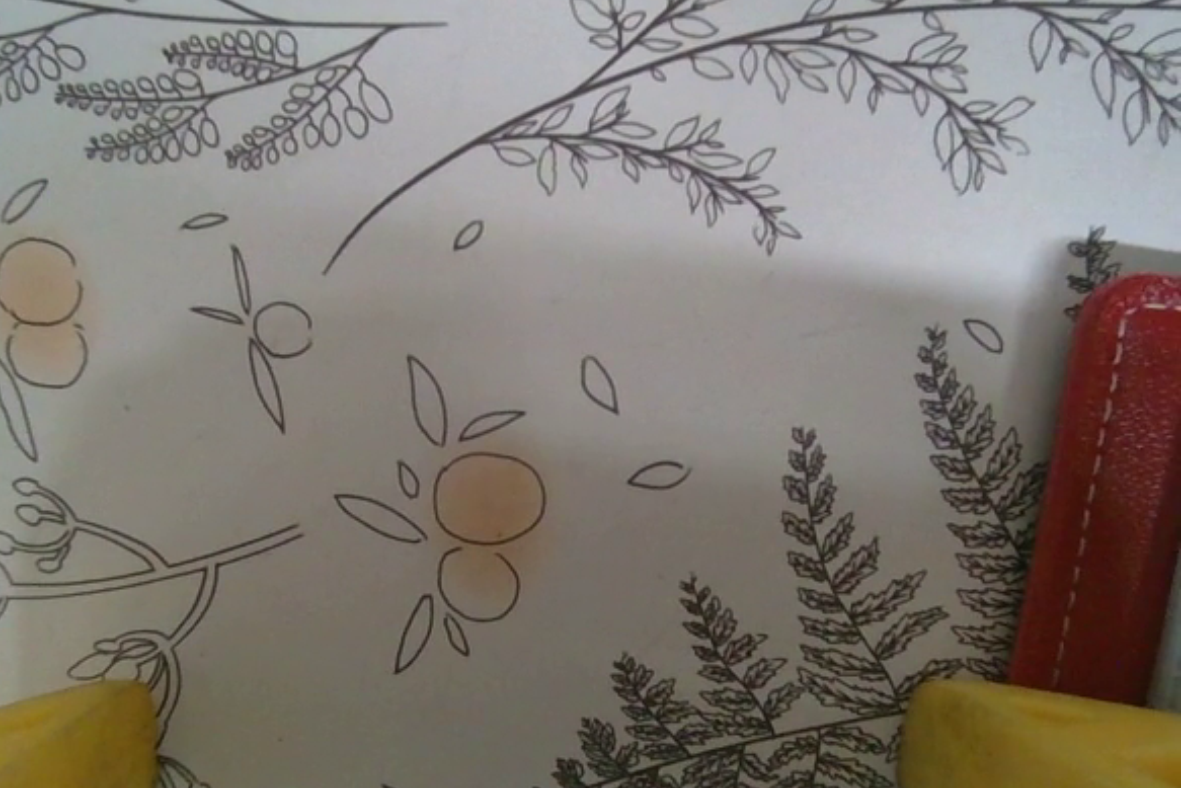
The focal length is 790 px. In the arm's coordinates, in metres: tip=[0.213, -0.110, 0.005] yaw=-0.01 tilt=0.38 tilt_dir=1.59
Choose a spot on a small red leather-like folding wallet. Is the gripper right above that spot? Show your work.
Small red leather-like folding wallet: pixel (1111, 507)
Where the gripper would land: (554, 707)
Offset right in the picture ~ 0.060 m
Offset up in the picture ~ 0.025 m
Picture right, in the arm's axes = (cos(yaw), sin(yaw)) = (cos(-0.01), sin(-0.01)) = (1.000, -0.010)
Picture up, in the arm's axes = (-sin(yaw), cos(yaw)) = (0.010, 1.000)
Move = offset right * picture right + offset up * picture up = 0.060 * (1.000, -0.010) + 0.025 * (0.010, 1.000) = (0.060, 0.024) m
New position = tip + move = (0.213, -0.110) + (0.060, 0.024) = (0.273, -0.086) m
Length of the move = sqrt(0.060**2 + 0.024**2) = 0.065 m
Lined up (within 0.02 m)? 0.065 >= 0.02, so no
